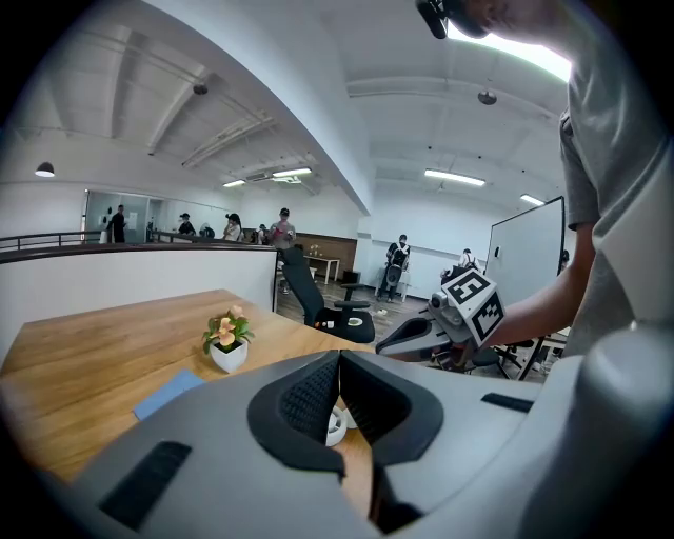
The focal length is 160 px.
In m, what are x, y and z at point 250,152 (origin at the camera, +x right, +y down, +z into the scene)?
(-2.320, -3.213, 3.388)

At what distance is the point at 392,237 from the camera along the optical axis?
4208 millimetres

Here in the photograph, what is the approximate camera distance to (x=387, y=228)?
4218 millimetres

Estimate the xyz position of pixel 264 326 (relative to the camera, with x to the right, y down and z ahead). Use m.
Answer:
(-0.266, 0.209, 0.547)

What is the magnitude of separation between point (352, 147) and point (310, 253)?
3.351 m

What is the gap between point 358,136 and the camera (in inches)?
90.52

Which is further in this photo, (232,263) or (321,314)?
(321,314)

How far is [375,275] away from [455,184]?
3279 mm

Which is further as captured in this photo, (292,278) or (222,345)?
(292,278)

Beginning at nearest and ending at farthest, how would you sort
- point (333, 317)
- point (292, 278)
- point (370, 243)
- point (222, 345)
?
point (222, 345)
point (292, 278)
point (333, 317)
point (370, 243)

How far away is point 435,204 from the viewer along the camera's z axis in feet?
12.330

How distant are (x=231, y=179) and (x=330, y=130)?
5.260m

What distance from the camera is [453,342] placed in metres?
0.171

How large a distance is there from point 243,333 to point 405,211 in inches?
181.57

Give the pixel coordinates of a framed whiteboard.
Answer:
(527, 257)

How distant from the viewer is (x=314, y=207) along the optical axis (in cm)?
481.8

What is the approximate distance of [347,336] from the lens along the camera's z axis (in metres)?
1.148

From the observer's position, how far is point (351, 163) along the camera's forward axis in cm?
227.0
